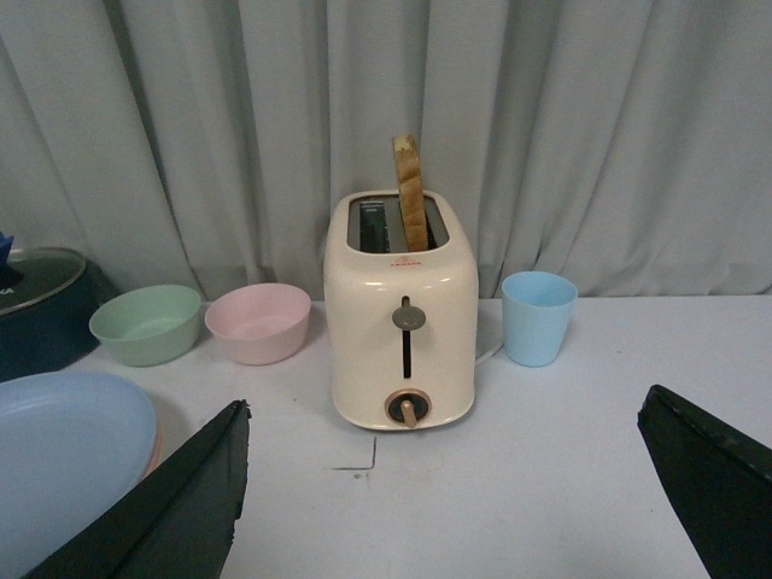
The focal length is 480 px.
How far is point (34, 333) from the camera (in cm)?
49.7
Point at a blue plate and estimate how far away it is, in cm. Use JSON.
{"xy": [76, 428], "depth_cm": 43.8}
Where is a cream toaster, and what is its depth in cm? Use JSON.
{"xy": [401, 306], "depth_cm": 35.2}
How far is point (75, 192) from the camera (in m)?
0.529
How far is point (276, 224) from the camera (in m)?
0.554
